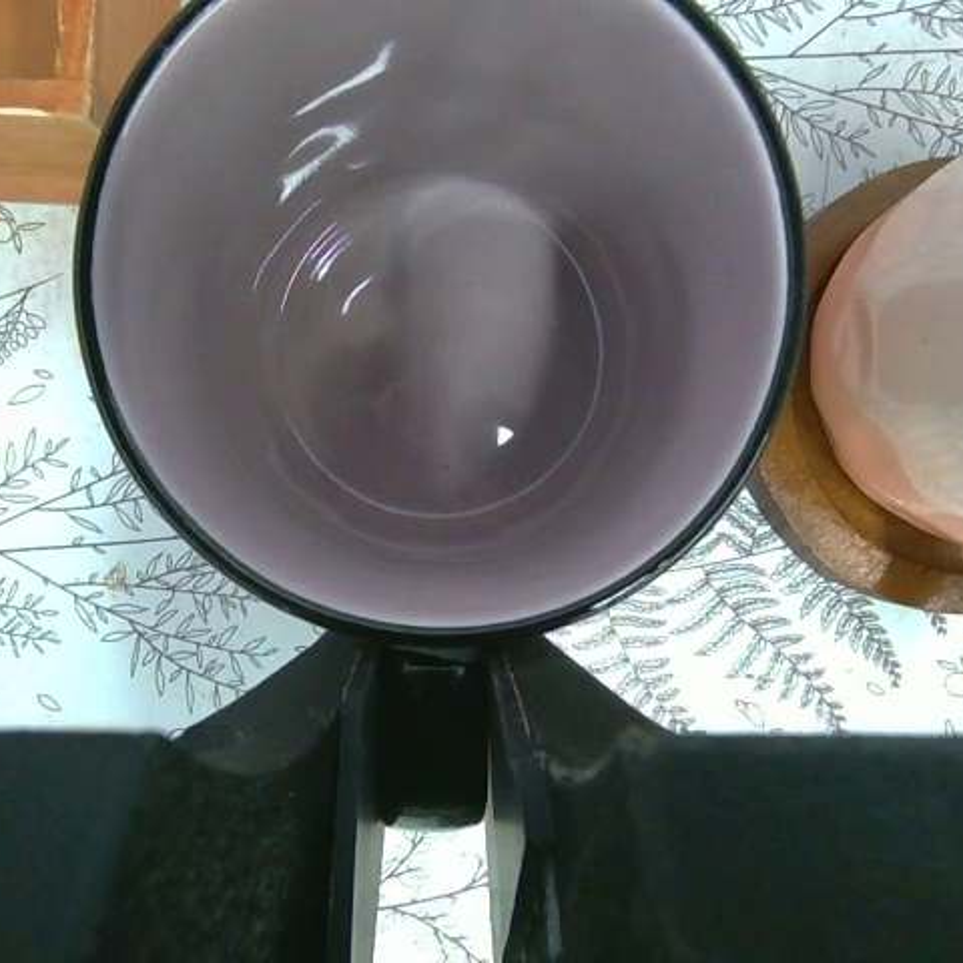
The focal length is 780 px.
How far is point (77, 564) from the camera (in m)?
0.19
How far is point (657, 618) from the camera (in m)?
0.19
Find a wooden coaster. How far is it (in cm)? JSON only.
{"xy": [835, 526], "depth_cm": 18.3}
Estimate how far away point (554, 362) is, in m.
0.14
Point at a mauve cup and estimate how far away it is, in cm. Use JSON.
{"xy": [438, 279], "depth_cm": 14.2}
